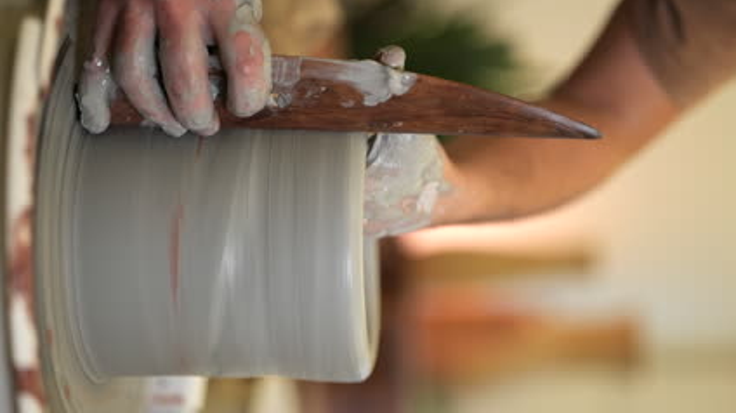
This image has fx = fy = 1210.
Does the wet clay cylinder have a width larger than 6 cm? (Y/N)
Y
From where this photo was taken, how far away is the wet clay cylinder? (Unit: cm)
It's about 69.1 cm away.
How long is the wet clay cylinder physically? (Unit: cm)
around 20.0 cm
